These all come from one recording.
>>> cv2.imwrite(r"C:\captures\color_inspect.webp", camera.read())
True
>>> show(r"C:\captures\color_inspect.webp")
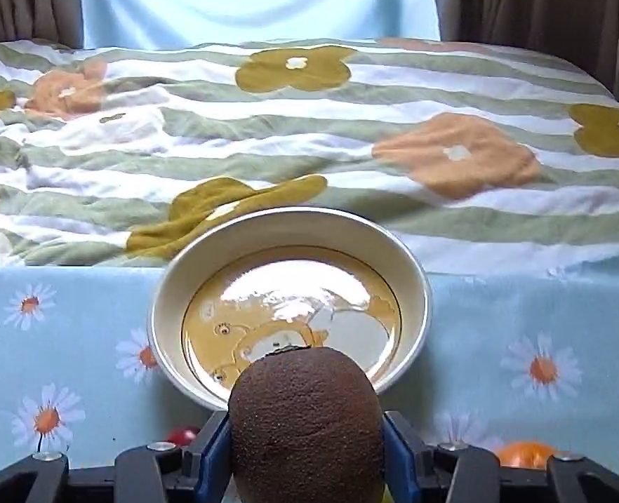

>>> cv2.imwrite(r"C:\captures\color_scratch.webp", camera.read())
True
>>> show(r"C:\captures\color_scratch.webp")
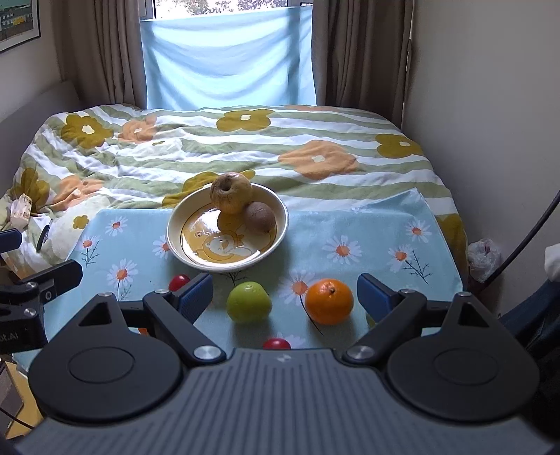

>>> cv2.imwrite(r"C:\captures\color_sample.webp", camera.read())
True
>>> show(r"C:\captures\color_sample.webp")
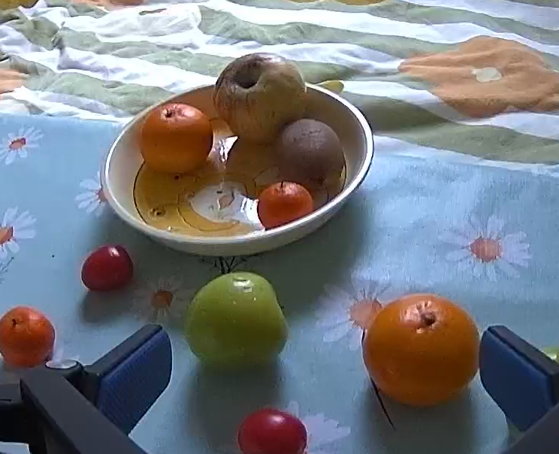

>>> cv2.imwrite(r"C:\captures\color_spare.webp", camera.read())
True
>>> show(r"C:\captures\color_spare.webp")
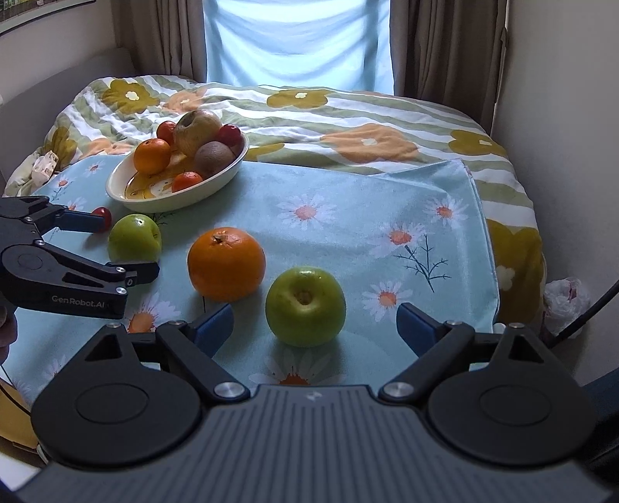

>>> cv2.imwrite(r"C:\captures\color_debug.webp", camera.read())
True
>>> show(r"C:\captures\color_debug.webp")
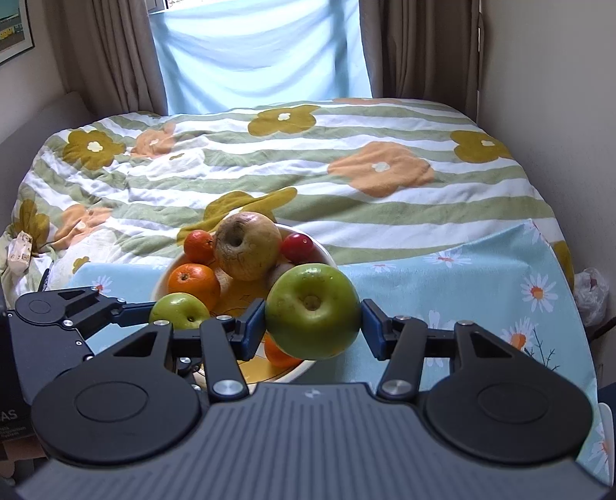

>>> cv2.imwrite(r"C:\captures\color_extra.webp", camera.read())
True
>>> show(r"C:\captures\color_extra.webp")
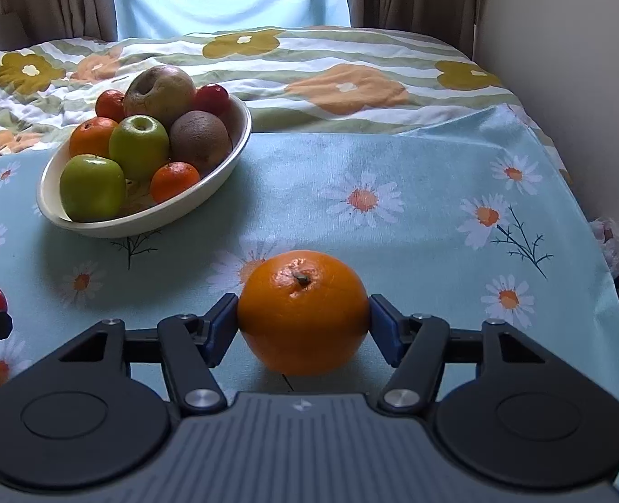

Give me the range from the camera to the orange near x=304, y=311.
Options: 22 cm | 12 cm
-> 12 cm
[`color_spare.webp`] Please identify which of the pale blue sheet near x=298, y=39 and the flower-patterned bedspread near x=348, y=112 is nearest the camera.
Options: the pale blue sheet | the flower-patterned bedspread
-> the flower-patterned bedspread
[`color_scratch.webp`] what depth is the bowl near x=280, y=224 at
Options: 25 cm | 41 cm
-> 41 cm
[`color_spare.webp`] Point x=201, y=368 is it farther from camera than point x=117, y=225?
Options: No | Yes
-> No
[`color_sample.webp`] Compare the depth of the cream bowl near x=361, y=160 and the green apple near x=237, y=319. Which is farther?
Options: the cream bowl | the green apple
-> the cream bowl
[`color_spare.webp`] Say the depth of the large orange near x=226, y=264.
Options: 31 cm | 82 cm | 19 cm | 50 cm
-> 19 cm
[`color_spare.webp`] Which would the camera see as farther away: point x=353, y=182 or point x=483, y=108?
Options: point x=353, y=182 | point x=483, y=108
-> point x=483, y=108
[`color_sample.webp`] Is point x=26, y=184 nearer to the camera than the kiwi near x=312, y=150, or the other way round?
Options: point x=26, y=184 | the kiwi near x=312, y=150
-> the kiwi near x=312, y=150
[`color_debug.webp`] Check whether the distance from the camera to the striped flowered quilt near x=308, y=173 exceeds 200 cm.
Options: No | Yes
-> No
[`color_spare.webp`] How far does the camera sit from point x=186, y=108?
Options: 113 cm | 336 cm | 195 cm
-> 113 cm
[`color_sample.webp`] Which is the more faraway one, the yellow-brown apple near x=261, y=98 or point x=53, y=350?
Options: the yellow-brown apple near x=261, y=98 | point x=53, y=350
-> the yellow-brown apple near x=261, y=98
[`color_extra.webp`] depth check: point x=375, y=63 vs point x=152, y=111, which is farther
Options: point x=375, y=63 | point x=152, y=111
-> point x=375, y=63
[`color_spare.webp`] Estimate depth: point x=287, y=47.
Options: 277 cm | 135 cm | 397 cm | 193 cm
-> 135 cm
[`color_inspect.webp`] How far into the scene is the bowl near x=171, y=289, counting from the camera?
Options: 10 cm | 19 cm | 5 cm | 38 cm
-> 38 cm
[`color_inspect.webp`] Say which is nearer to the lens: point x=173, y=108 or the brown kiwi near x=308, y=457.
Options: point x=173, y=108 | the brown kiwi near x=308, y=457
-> the brown kiwi near x=308, y=457
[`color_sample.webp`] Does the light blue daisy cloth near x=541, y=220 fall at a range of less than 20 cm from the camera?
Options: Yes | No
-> No
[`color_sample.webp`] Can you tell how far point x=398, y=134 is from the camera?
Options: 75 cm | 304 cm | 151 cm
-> 75 cm
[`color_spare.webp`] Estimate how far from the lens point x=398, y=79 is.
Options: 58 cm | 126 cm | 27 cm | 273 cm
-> 126 cm
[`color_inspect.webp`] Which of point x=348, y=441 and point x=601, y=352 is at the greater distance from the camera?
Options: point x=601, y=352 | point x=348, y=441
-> point x=601, y=352
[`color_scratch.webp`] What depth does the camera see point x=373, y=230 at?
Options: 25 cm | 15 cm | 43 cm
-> 43 cm
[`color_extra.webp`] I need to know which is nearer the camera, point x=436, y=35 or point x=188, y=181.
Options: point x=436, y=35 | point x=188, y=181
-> point x=188, y=181
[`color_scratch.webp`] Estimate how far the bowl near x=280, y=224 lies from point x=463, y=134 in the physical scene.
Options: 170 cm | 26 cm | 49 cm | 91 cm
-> 91 cm
